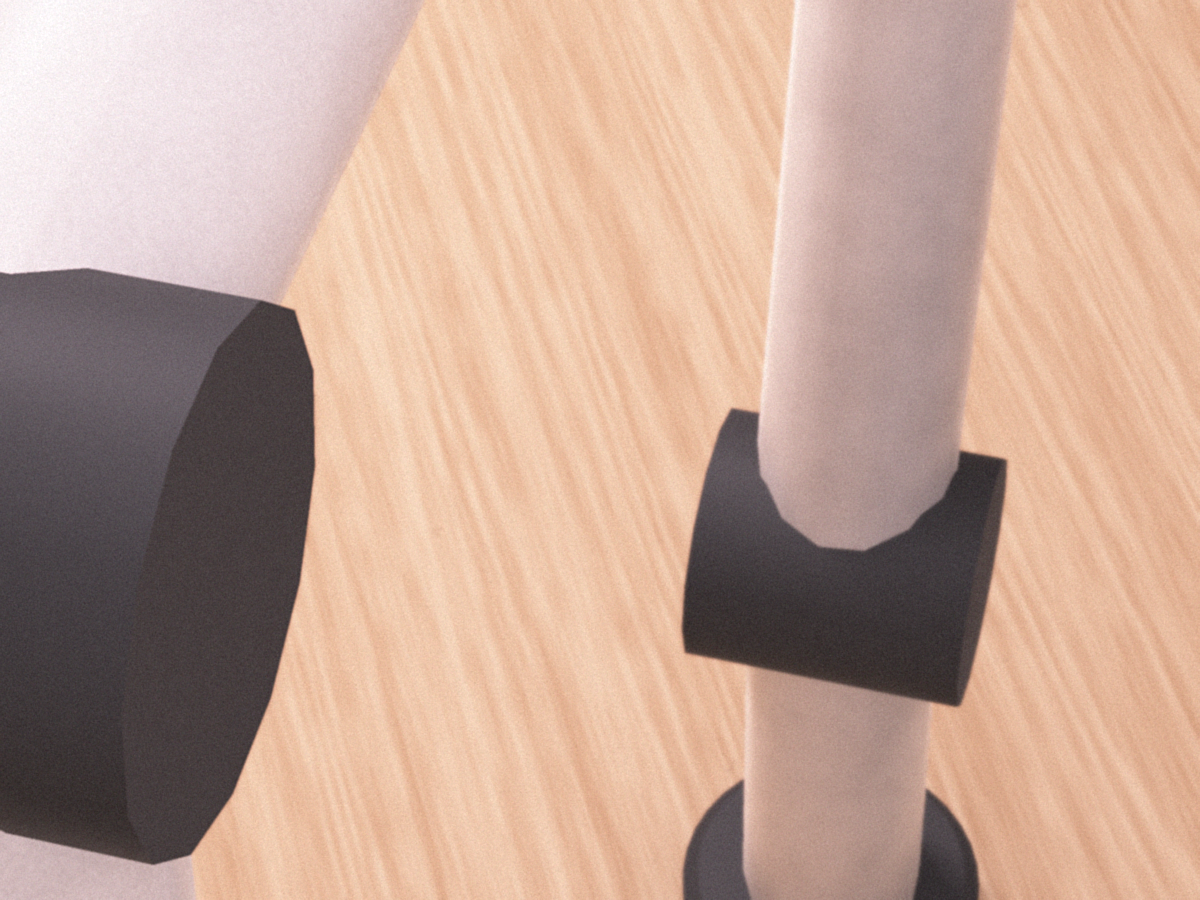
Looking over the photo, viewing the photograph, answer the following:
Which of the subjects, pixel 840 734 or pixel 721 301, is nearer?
pixel 840 734

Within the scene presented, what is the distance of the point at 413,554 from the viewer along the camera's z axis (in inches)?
40.78

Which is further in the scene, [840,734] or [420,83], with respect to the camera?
[420,83]

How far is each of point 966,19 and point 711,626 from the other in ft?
0.531

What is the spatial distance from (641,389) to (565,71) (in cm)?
13.7

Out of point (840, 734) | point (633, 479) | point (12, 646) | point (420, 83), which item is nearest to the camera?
point (12, 646)

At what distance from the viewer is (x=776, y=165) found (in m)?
1.130

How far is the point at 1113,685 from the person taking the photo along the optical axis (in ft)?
3.283

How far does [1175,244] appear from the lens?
3.626 ft

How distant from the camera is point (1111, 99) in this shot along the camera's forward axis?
3.758ft

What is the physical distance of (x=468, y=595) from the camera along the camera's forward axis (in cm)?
102.6

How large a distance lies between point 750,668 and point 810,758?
0.026 metres

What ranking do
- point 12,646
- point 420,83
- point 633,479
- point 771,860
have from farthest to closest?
point 420,83, point 633,479, point 771,860, point 12,646

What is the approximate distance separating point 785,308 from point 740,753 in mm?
248

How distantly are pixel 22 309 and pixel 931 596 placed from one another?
46.0 cm

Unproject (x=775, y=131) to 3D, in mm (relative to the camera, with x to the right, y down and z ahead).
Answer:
(56, -101, 1140)

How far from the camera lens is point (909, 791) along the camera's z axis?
87.0 cm

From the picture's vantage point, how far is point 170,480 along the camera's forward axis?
1.109 feet

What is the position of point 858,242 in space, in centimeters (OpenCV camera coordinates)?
(5.4, -4.3, 74.5)

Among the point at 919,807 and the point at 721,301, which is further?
the point at 721,301

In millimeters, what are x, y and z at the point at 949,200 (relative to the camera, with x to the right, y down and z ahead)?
(72, -52, 741)

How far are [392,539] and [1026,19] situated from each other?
11.44 inches

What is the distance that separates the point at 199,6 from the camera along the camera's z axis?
374mm
